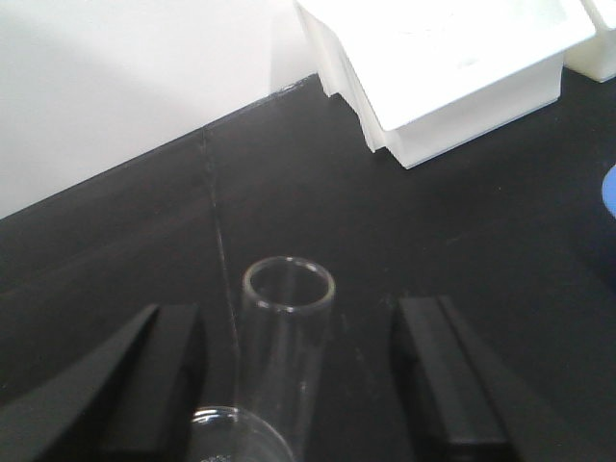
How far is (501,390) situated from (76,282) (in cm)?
43.3

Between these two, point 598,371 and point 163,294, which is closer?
point 598,371

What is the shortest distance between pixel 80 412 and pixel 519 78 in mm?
354

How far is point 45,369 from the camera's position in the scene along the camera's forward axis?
359 mm

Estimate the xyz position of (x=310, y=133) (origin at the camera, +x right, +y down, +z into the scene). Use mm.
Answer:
(11, -80, 484)

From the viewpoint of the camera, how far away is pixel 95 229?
1.643 ft

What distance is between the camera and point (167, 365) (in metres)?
0.09

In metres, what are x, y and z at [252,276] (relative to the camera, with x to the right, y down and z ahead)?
(-0.034, 0.047, 0.338)

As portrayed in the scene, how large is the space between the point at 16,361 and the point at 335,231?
274 mm

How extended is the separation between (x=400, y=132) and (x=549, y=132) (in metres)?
0.11

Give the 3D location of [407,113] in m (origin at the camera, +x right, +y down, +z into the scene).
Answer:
(0.073, -0.066, 0.322)

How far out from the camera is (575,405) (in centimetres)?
20.7

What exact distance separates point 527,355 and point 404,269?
0.09 m

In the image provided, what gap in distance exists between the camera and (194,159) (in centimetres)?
54.3

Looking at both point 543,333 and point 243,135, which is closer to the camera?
point 543,333

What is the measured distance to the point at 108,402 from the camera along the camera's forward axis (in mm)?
75

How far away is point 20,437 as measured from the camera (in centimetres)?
6.1

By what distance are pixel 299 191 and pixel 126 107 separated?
0.28 meters

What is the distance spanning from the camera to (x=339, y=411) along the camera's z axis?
24.5cm

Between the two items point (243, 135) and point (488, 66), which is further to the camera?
point (243, 135)

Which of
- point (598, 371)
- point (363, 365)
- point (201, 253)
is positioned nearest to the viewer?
point (598, 371)

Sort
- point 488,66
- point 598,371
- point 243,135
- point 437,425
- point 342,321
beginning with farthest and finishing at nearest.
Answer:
point 243,135
point 488,66
point 342,321
point 598,371
point 437,425

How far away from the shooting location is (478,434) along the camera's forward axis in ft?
0.23
